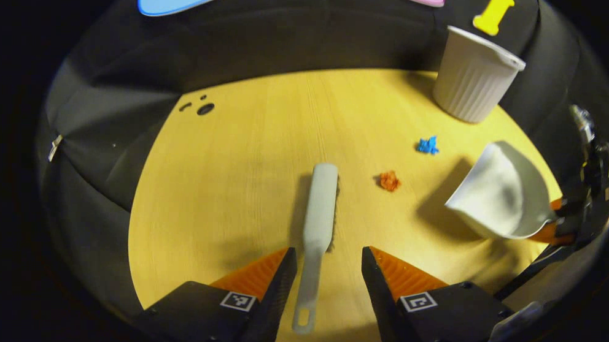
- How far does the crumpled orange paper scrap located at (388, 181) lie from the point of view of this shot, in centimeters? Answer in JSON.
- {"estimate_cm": 29.0}
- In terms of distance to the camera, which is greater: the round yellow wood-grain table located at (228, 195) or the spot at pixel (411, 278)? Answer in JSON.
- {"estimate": "round yellow wood-grain table located at (228, 195)"}
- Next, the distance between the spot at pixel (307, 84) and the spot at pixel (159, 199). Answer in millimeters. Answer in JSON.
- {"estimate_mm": 443}
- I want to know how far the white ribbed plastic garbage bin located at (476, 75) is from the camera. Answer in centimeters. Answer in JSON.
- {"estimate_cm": 23.3}
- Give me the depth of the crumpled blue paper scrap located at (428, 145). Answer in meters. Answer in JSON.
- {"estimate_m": 0.317}
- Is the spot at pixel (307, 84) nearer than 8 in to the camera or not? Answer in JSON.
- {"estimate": false}
